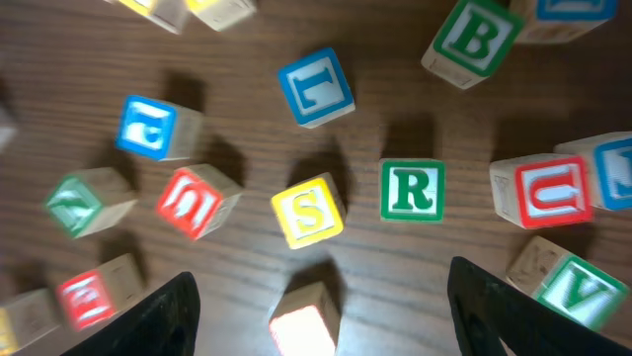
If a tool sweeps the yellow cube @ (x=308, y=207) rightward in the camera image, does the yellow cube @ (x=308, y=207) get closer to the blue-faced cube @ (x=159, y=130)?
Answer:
No.
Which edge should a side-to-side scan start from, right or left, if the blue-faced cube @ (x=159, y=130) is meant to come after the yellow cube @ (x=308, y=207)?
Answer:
Right.
